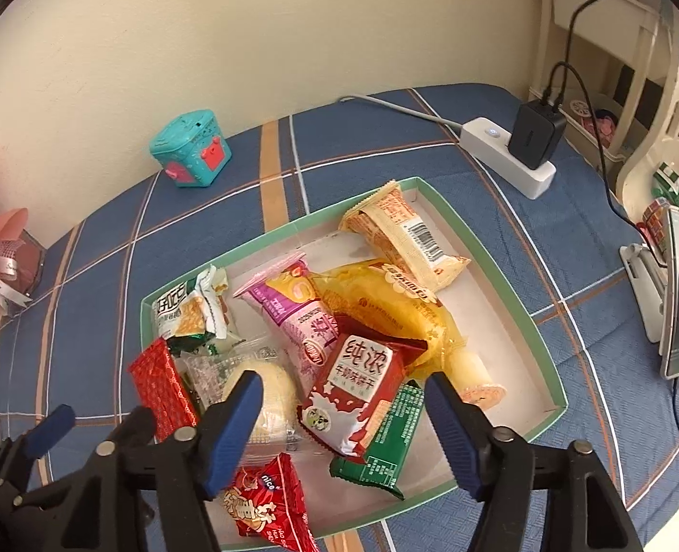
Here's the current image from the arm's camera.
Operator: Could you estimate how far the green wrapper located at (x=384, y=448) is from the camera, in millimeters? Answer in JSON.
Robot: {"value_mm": 157}
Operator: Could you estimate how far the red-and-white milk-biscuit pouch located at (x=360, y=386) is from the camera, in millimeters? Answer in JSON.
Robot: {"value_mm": 152}
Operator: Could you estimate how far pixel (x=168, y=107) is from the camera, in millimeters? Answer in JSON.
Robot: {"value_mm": 340}
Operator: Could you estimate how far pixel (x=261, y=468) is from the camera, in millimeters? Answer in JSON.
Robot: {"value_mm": 150}
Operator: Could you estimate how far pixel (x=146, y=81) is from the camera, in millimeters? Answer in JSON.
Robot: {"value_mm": 292}
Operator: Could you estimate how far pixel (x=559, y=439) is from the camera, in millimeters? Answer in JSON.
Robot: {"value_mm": 153}
